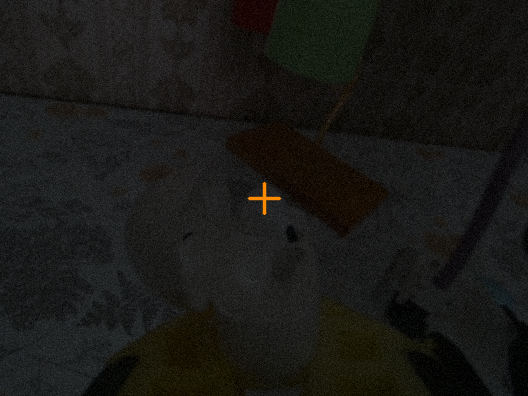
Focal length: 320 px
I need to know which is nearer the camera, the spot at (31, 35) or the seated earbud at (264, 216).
the seated earbud at (264, 216)
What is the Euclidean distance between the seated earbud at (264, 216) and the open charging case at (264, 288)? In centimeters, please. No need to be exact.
2 cm
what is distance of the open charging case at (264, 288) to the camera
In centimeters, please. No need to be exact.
6 cm
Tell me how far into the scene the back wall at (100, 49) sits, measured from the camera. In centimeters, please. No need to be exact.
44 cm
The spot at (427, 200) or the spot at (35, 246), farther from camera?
the spot at (427, 200)
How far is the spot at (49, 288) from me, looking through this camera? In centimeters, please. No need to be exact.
25 cm
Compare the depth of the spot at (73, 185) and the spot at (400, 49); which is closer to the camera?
the spot at (73, 185)
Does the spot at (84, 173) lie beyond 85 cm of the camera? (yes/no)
no
